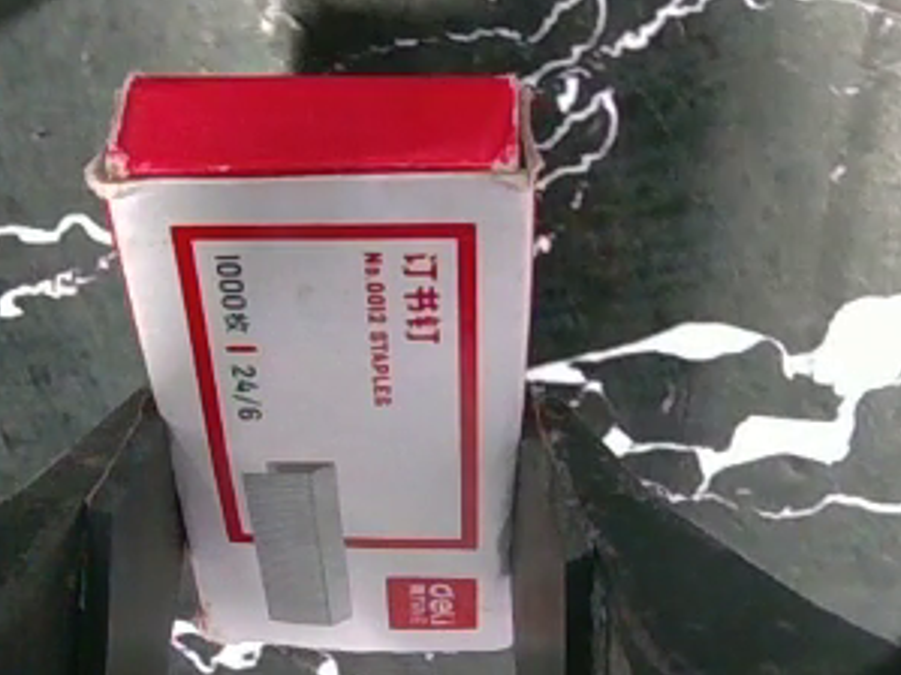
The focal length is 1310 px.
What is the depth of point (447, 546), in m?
0.140
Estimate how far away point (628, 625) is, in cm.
8.0
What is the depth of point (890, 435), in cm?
15.5
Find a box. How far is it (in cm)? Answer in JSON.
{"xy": [320, 194], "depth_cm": 11.1}
